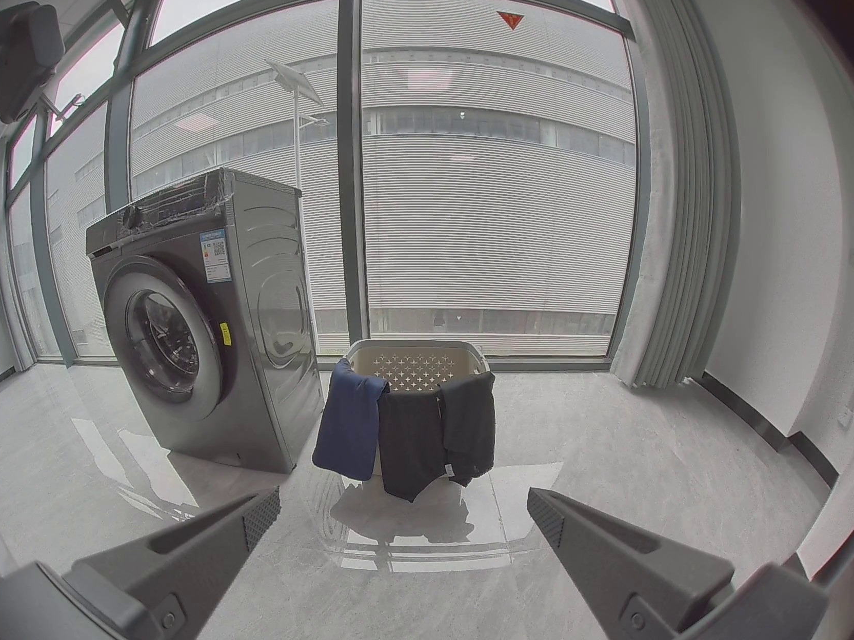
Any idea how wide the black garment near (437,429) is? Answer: about 15.8 cm
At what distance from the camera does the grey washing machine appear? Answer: about 49.5 cm
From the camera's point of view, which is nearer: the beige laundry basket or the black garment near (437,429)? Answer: the black garment
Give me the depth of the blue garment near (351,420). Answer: about 62.0 cm
